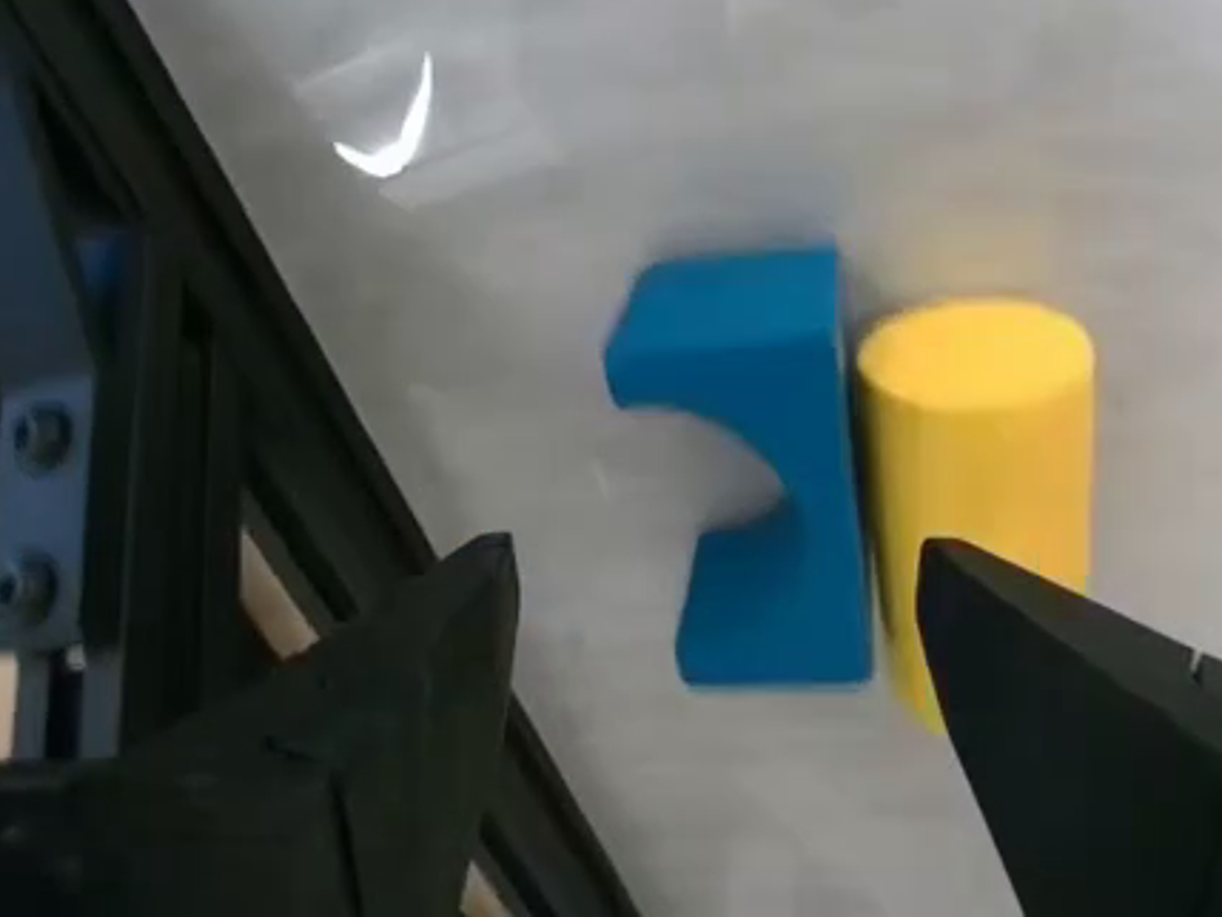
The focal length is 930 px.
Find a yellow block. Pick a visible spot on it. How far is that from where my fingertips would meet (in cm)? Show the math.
Where the fingertips would meet: at (723, 574), depth ≈ 11.0 cm
Yellow block: at (975, 365), depth ≈ 13.6 cm
Forward = object depth - fingertip depth = 13.6 - 11.0 = 2.6 cm
Right of the fingertips ≈ 4.0 cm
Down from the fingertips ≈ -2.6 cm
Straight-line distance = √(forward² + right² + down²) = √(2.6² + 4.0² + (-2.6)²) = 5.4 cm
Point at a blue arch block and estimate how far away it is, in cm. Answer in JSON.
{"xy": [727, 351], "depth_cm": 12.8}
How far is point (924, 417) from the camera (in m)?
0.132
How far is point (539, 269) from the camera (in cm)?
16.2
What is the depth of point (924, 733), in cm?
21.5
